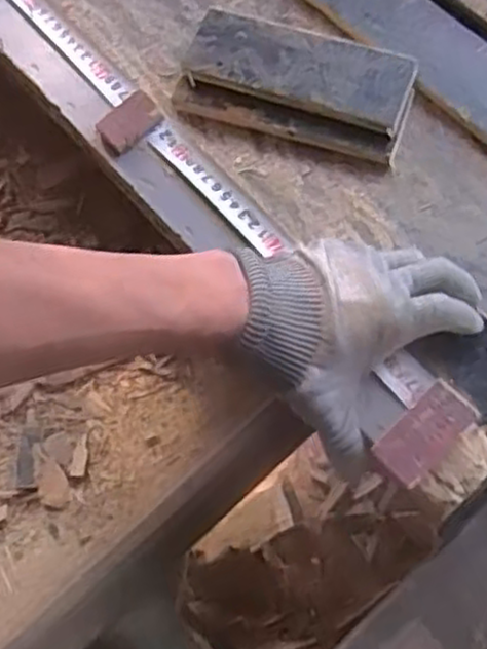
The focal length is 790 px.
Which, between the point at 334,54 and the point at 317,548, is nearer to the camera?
the point at 334,54

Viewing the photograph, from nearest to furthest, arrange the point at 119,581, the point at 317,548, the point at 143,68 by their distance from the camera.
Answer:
the point at 119,581
the point at 143,68
the point at 317,548

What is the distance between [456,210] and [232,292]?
22.8cm

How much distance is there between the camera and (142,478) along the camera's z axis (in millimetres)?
612

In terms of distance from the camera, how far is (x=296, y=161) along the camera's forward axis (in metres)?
0.616

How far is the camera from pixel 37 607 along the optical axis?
0.587 metres

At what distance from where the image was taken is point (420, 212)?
58.8 centimetres

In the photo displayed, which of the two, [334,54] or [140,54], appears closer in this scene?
[334,54]

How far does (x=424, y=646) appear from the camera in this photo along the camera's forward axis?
510 millimetres

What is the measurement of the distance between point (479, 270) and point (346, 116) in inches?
6.02

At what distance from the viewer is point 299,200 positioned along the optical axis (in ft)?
1.987

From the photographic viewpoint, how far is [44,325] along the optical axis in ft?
1.203

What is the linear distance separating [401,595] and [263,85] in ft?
1.245

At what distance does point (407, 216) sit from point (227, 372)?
182mm

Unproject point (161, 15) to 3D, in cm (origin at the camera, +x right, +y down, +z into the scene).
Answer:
(-7.2, -27.3, 67.8)

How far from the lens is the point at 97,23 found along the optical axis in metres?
0.684

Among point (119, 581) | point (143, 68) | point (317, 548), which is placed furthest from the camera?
point (317, 548)

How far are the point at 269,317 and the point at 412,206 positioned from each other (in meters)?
0.193

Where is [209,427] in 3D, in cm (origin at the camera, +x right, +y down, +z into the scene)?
(-2.6, 7.8, 61.5)

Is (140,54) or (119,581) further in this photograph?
(140,54)

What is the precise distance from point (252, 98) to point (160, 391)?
0.243 m

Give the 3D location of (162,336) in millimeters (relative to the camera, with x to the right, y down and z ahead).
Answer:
(-42, 5, 412)

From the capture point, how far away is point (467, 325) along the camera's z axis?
0.512 metres
